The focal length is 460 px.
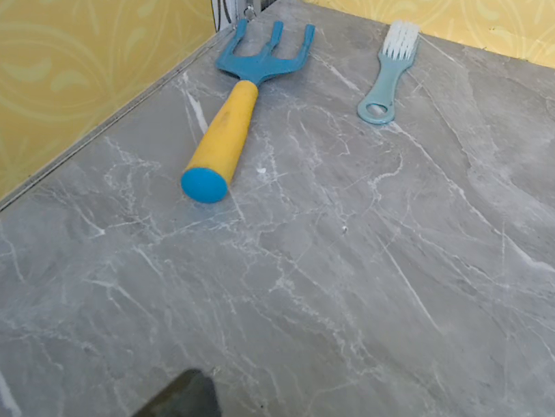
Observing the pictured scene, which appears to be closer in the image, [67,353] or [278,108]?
[67,353]

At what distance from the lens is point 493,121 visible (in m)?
0.352

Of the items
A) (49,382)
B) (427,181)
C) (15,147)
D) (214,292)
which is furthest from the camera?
(15,147)

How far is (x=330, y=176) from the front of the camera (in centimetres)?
31.5

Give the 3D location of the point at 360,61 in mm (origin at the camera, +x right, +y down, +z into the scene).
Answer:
(76, -129, 419)

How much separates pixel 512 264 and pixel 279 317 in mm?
136

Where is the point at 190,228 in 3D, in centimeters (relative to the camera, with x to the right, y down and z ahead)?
(-4.5, 0.9, 29.2)

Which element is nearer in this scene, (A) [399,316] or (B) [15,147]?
(A) [399,316]

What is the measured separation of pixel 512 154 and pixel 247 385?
0.777 feet

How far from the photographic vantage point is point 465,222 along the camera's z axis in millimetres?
280

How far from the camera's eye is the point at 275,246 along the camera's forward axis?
28.0 cm

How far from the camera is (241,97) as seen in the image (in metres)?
0.346

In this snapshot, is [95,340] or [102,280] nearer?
[95,340]

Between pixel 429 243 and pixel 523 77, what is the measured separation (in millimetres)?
242

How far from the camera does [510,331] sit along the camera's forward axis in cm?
22.8

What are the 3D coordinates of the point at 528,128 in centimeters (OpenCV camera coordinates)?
(20.7, -6.0, 34.3)

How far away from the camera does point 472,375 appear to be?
0.217m

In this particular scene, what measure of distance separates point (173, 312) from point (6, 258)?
0.293ft

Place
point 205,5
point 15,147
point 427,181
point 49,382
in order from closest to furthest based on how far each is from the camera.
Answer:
point 49,382 < point 427,181 < point 15,147 < point 205,5

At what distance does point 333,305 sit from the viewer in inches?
9.88

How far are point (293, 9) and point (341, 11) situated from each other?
5.3cm

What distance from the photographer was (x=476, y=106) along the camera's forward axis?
1.205ft

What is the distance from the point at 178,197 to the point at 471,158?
200 mm
